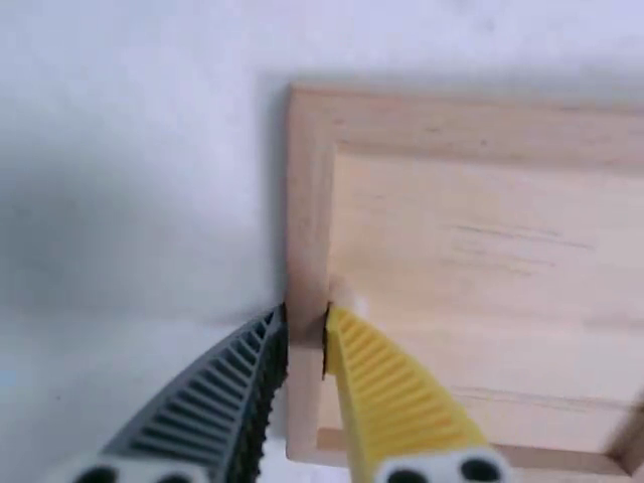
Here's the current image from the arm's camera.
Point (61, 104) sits 82 millimetres from the camera.
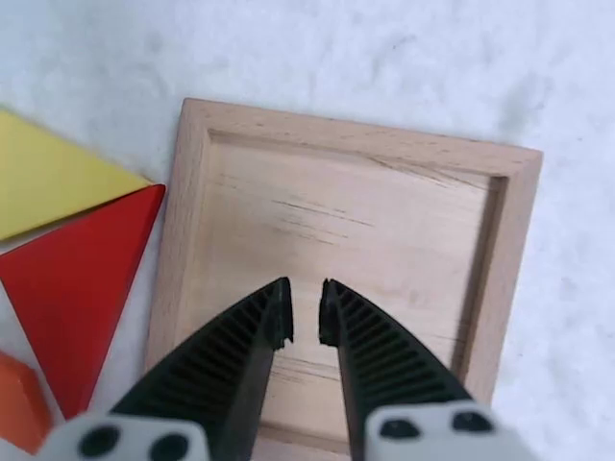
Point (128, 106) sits 156 millimetres from the camera.
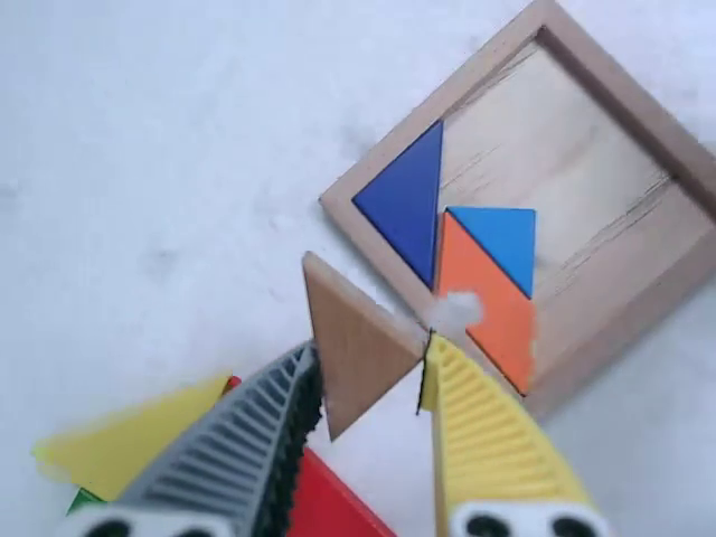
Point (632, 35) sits 203 millimetres from the camera.
